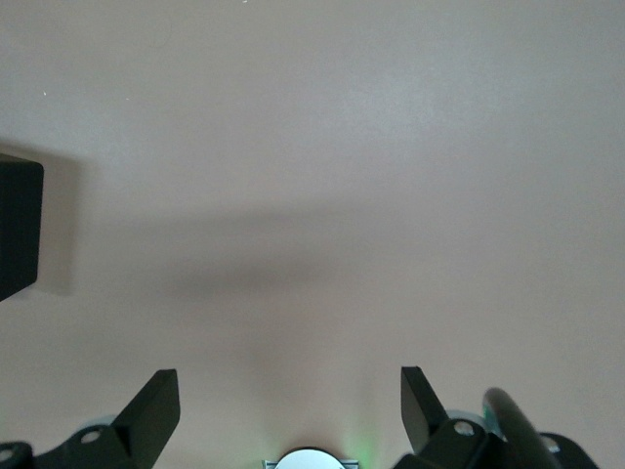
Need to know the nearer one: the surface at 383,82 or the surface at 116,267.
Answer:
surface at 383,82
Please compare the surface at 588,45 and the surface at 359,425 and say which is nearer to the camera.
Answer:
surface at 588,45
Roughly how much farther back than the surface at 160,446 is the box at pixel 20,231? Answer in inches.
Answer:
19.7
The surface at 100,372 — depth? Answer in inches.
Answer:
29.0
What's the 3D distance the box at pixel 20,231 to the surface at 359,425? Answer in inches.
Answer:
27.4
